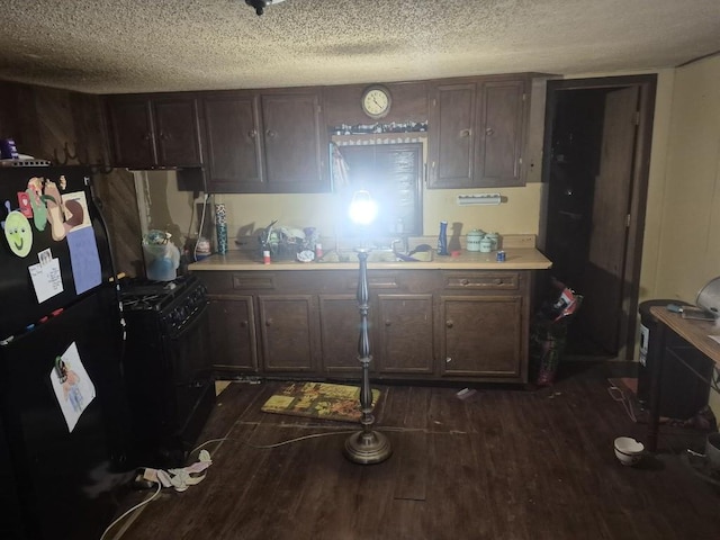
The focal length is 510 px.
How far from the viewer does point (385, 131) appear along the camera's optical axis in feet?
11.5

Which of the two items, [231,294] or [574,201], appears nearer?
[231,294]

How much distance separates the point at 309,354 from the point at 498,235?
5.23 ft

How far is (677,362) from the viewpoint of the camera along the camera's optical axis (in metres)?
2.93

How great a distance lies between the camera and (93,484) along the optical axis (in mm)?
2137

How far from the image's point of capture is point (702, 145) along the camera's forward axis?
117 inches

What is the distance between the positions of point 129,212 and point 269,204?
0.98 m

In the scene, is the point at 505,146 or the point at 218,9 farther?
the point at 505,146

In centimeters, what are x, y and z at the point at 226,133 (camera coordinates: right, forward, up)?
(-94, 357, 96)

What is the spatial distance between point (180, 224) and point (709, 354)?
11.2 ft

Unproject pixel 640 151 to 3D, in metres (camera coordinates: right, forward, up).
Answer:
(1.92, 3.47, 0.81)

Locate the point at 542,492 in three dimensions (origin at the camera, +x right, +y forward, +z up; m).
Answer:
(0.87, 2.41, -1.06)

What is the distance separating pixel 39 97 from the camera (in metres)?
3.06

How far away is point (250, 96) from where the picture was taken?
3.50 m

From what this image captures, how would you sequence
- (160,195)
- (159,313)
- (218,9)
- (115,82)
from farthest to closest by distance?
(160,195) > (115,82) > (159,313) > (218,9)

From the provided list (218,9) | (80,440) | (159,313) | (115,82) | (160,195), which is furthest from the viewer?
(160,195)

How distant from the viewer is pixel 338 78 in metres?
3.18

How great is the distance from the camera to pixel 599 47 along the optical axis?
250 centimetres

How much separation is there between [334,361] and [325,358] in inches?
2.6

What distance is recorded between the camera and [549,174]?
3568 mm

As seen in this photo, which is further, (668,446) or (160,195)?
(160,195)

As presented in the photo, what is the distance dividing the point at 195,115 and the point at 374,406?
2354 millimetres

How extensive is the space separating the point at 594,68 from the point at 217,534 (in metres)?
3.34
